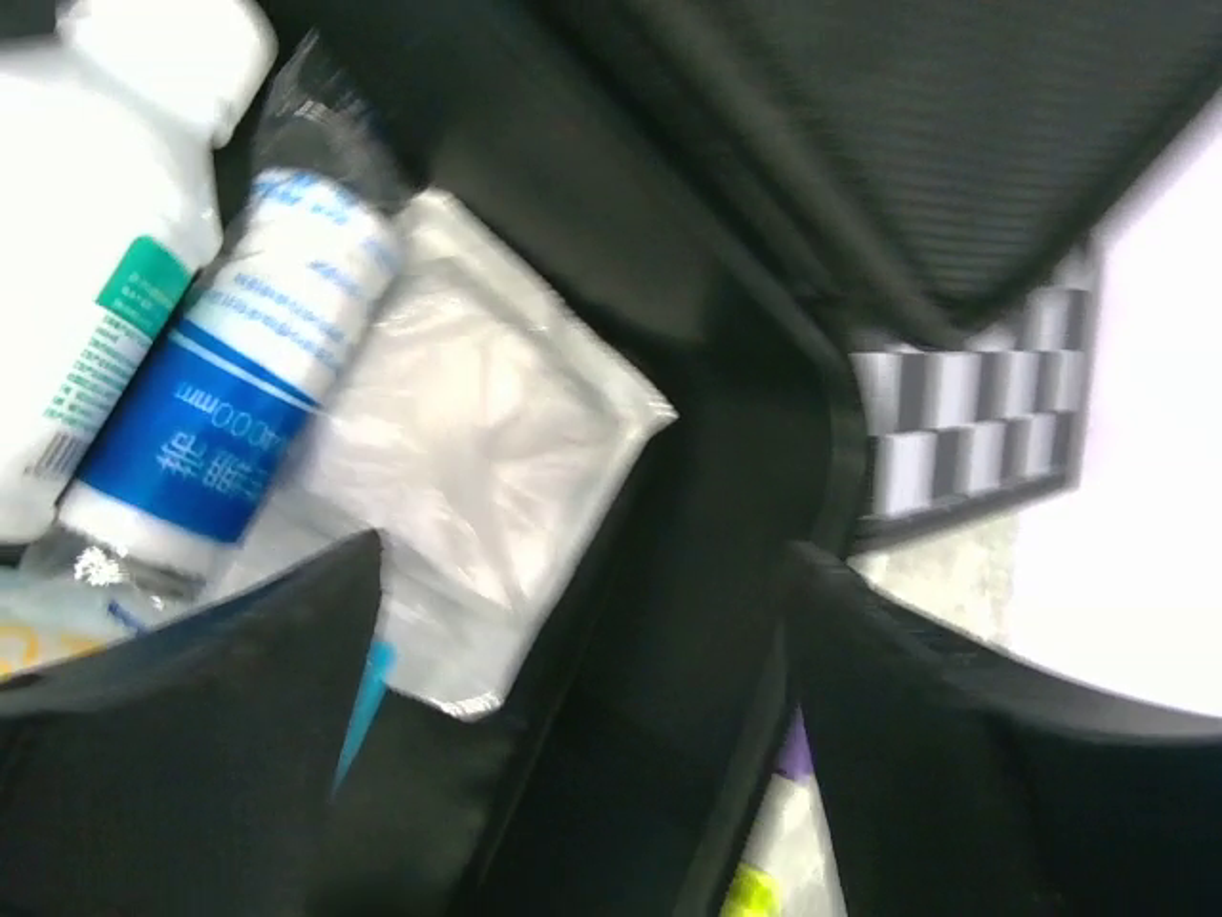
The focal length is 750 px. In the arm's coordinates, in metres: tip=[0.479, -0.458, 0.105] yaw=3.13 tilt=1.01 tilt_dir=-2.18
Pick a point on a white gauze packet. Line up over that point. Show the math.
White gauze packet: at (485, 428)
Going straight down, the gripper lands at: (437, 513)
Offset right in the picture ≈ 0.014 m
Offset up in the picture ≈ 0.022 m
Picture right, in the arm's axes = (cos(yaw), sin(yaw)) = (cos(3.13), sin(3.13)) = (-1.000, 0.012)
Picture up, in the arm's axes = (-sin(yaw), cos(yaw)) = (-0.012, -1.000)
Move = offset right * picture right + offset up * picture up = 0.014 * (-1.000, 0.012) + 0.022 * (-0.012, -1.000) = (-0.014, -0.022) m
Target = tip + move = (0.479, -0.458) + (-0.014, -0.022) = (0.465, -0.480) m
Distance to move = sqrt((-0.014)^2 + (-0.022)^2) = 0.026 m
Lined up before moving (within 0.02 m)? 0.026 >= 0.02, so no
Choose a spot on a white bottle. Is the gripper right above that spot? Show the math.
White bottle: at (117, 113)
Going straight down, the gripper lands at: (437, 513)
Offset right in the picture ≈ -0.071 m
Offset up in the picture ≈ 0.076 m
Picture right, in the arm's axes = (cos(yaw), sin(yaw)) = (cos(3.13), sin(3.13)) = (-1.000, 0.012)
Picture up, in the arm's axes = (-sin(yaw), cos(yaw)) = (-0.012, -1.000)
Move = offset right * picture right + offset up * picture up = -0.071 * (-1.000, 0.012) + 0.076 * (-0.012, -1.000) = (0.070, -0.077) m
Target = tip + move = (0.479, -0.458) + (0.070, -0.077) = (0.549, -0.535) m
Distance to move = sqrt(0.070^2 + (-0.077)^2) = 0.104 m
Lined up (within 0.02 m)? 0.104 >= 0.02, so no
